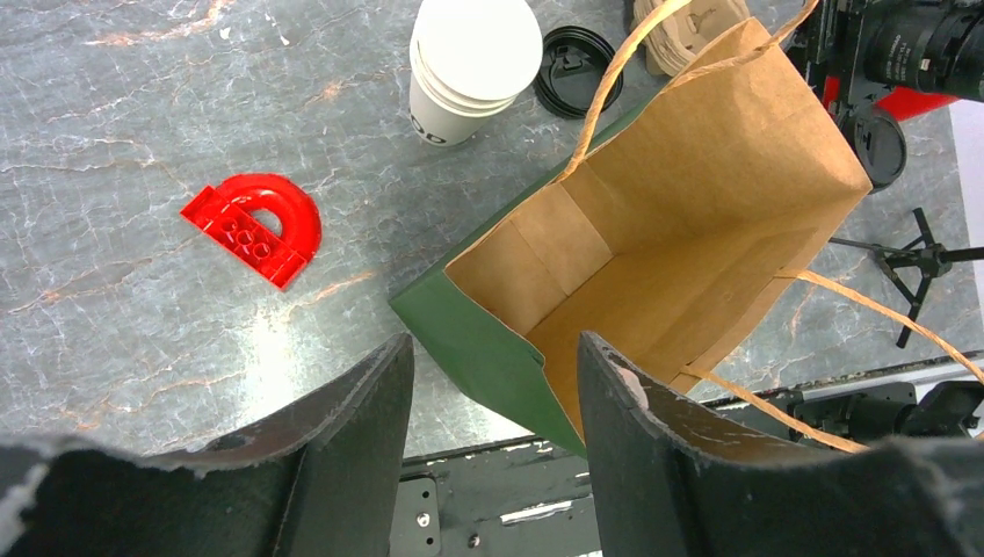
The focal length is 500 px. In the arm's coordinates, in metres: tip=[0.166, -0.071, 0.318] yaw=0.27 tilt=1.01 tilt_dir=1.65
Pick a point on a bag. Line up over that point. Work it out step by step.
Bag: pixel (674, 223)
Going straight down, the gripper lands at: (395, 336)
Error right in the picture: about 0.208 m
Error up in the picture: about 0.089 m
Picture right, in the arm's axes = (cos(yaw), sin(yaw)) = (cos(0.27), sin(0.27)) = (0.964, 0.267)
Picture up, in the arm's axes = (-sin(yaw), cos(yaw)) = (-0.267, 0.964)
Move = error right * picture right + error up * picture up = 0.208 * (0.964, 0.267) + 0.089 * (-0.267, 0.964) = (0.177, 0.141) m
New position = tip + move = (0.166, -0.071) + (0.177, 0.141) = (0.343, 0.070) m
Distance to move = sqrt(0.177^2 + 0.141^2) = 0.226 m
Lined up already (within 0.02 m)? 0.226 >= 0.02, so no
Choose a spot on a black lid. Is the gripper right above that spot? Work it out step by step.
Black lid: pixel (579, 52)
Going straight down, the gripper lands at: (395, 336)
Error right in the picture: about 0.179 m
Error up in the picture: about 0.287 m
Picture right, in the arm's axes = (cos(yaw), sin(yaw)) = (cos(0.27), sin(0.27)) = (0.964, 0.267)
Picture up, in the arm's axes = (-sin(yaw), cos(yaw)) = (-0.267, 0.964)
Move = error right * picture right + error up * picture up = 0.179 * (0.964, 0.267) + 0.287 * (-0.267, 0.964) = (0.096, 0.324) m
New position = tip + move = (0.166, -0.071) + (0.096, 0.324) = (0.262, 0.253) m
Distance to move = sqrt(0.096^2 + 0.324^2) = 0.338 m
Lined up (within 0.02 m)? 0.338 >= 0.02, so no
